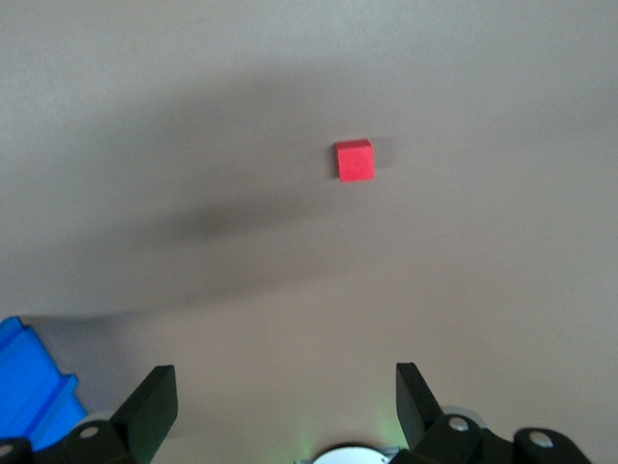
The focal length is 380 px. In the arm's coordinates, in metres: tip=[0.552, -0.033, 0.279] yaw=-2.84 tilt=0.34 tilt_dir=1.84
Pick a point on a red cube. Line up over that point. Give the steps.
Red cube: pixel (354, 154)
Going straight down, the gripper lands at: (301, 172)
Offset right in the image ≈ 0.056 m
Offset up in the image ≈ 0.029 m
Image right, in the arm's axes = (cos(yaw), sin(yaw)) = (cos(-2.84), sin(-2.84)) = (-0.955, -0.297)
Image up, in the arm's axes = (-sin(yaw), cos(yaw)) = (0.297, -0.955)
Move = offset right · image right + offset up · image up = 0.056 · (-0.955, -0.297) + 0.029 · (0.297, -0.955) = (-0.045, -0.044) m
Goal = tip + move = (0.552, -0.033) + (-0.045, -0.044) = (0.507, -0.077) m
Distance to move = √((-0.045)² + (-0.044)²) = 0.063 m
Already lined up (within 0.02 m)? 0.063 ≥ 0.02, so no
